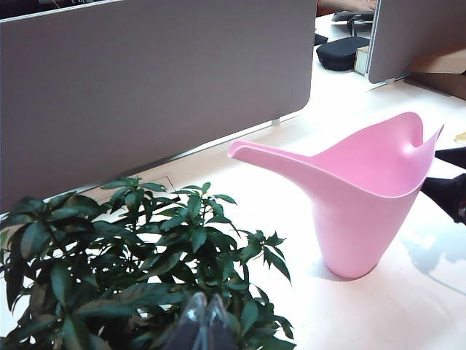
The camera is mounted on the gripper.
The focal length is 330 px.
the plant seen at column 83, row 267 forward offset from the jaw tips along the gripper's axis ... 0.074 metres.
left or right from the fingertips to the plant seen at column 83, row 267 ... Left.
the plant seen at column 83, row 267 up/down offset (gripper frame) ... 0.058 metres down.
